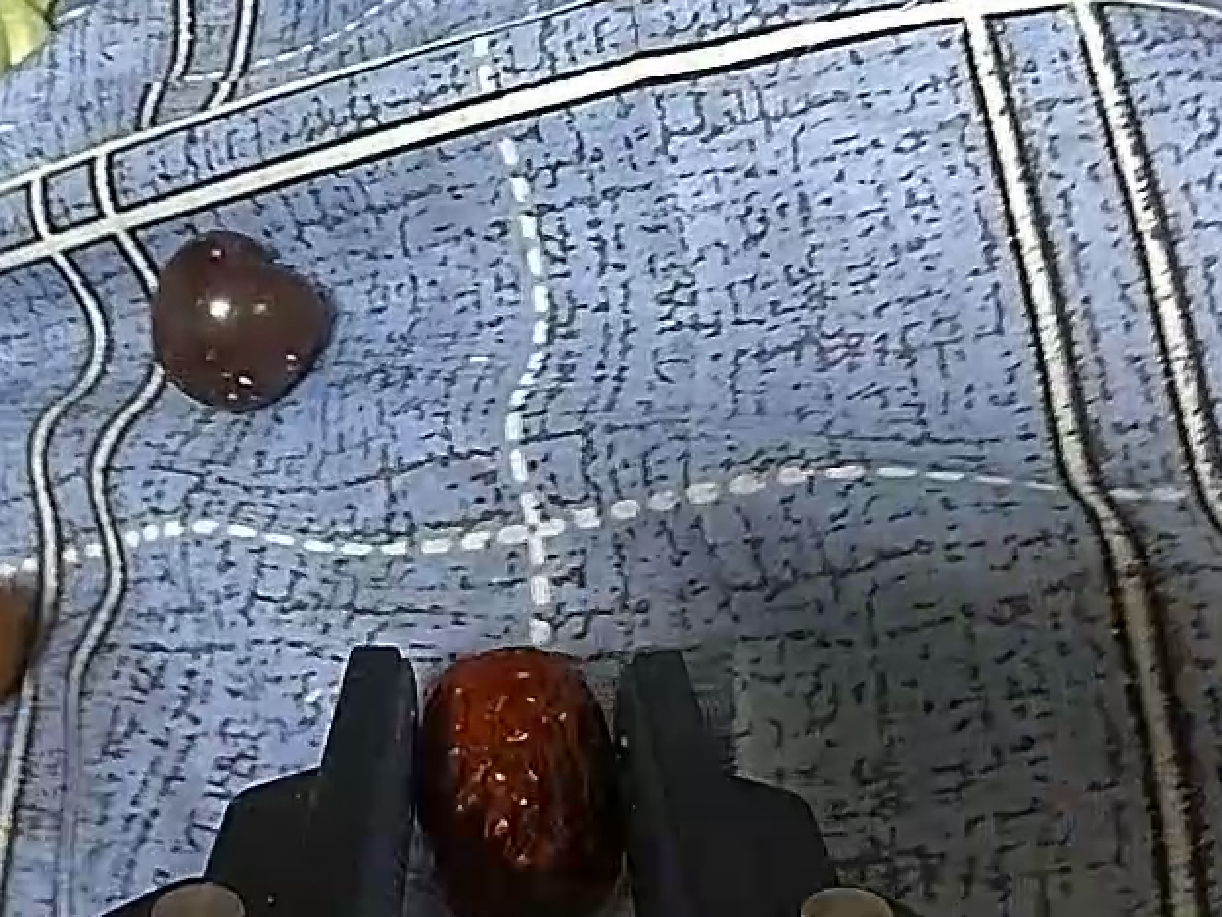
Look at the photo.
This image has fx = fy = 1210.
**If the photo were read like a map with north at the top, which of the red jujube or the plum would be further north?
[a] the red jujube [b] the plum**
b

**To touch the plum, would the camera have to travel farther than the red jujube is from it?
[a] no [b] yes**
b

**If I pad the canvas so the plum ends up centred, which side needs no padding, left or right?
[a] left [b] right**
b

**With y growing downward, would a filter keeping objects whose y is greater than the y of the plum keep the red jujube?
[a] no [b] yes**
b

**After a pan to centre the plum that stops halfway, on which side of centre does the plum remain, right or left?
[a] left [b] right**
a

